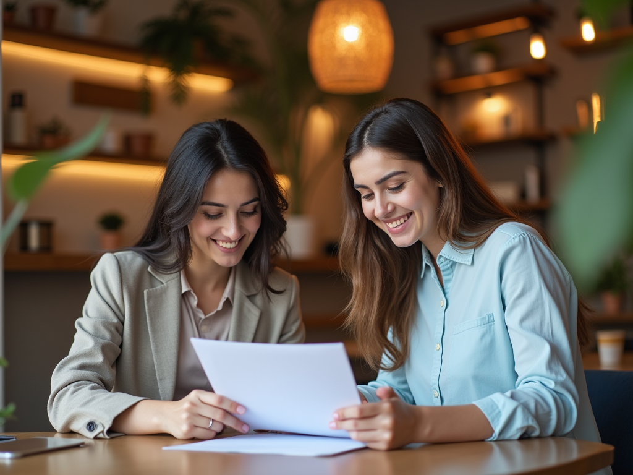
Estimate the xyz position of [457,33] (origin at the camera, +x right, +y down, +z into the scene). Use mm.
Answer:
(1207, -1748, 5855)

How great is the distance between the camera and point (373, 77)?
414 cm

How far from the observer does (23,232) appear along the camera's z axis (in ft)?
12.3

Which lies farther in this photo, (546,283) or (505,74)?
(505,74)

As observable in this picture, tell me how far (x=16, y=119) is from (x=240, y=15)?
2.15 metres

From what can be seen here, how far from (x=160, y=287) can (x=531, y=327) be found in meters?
0.94

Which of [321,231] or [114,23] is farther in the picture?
[321,231]

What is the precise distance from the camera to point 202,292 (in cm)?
189

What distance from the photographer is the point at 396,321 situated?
66.1 inches

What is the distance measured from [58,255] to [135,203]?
979 mm

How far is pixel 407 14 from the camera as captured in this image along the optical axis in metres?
6.17

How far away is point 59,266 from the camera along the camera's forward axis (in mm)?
3641

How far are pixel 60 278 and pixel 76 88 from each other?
120 centimetres

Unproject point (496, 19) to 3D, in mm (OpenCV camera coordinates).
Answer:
(1437, -1744, 5461)

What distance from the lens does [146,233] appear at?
188cm

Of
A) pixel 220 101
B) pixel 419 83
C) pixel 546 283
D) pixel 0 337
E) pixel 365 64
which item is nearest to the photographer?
pixel 546 283

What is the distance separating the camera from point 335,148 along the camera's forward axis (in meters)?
5.31

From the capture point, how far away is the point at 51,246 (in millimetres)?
3822

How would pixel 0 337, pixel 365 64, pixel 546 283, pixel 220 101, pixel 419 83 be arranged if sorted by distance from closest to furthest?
pixel 546 283, pixel 0 337, pixel 365 64, pixel 220 101, pixel 419 83

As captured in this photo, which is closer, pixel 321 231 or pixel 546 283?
pixel 546 283

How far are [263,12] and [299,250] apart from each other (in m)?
1.86

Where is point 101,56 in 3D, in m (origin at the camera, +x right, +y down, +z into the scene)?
(-1.36, -1.14, 4.32)

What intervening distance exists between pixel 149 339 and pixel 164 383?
0.12 metres
